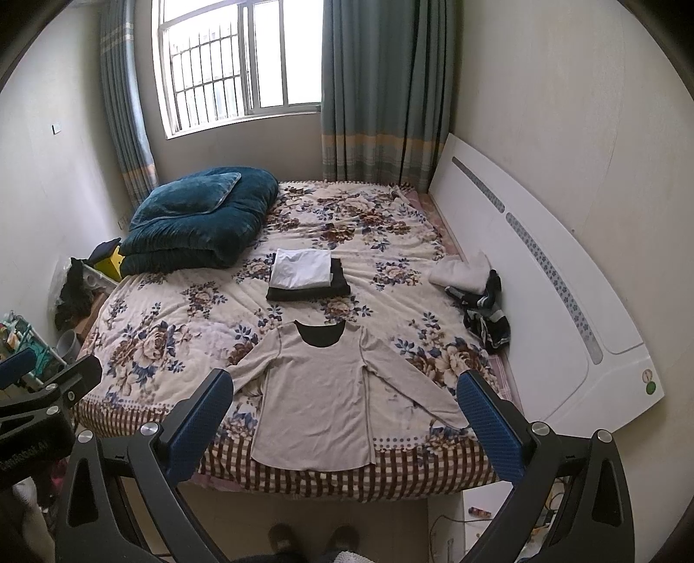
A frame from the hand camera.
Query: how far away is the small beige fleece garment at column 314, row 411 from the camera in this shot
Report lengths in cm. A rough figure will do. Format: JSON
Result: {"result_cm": 75}
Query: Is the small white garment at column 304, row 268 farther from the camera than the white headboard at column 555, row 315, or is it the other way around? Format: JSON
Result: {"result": "small white garment"}
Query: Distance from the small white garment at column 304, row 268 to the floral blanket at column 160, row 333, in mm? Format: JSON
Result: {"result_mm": 696}
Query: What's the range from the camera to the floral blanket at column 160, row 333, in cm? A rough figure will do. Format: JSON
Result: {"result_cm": 91}
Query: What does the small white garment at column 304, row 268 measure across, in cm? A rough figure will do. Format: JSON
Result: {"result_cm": 25}
